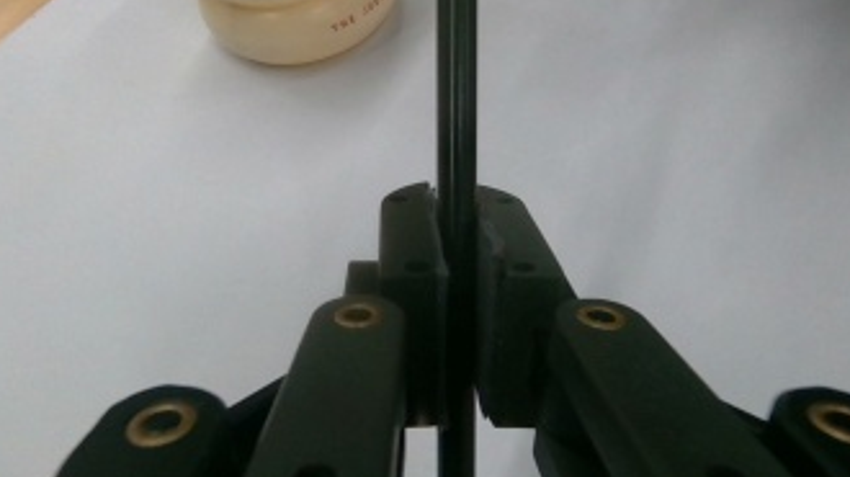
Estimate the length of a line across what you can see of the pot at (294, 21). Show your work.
Actual size ≈ 8.4 cm
Edges: (207, 21), (382, 21)
Apparent size = 382 - 207 = 175 px
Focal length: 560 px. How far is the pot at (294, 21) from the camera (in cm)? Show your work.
Distance = focal length * actual size / apparent size = 560 * 8.4 / 175 = 26.9 cm
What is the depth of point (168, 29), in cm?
30.5
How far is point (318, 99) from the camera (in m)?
0.26
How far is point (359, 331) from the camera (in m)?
0.07
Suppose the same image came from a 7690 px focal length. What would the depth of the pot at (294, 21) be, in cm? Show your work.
Distance = focal length * actual size / apparent size = 7690 * 8.4 / 175 = 369.1 cm
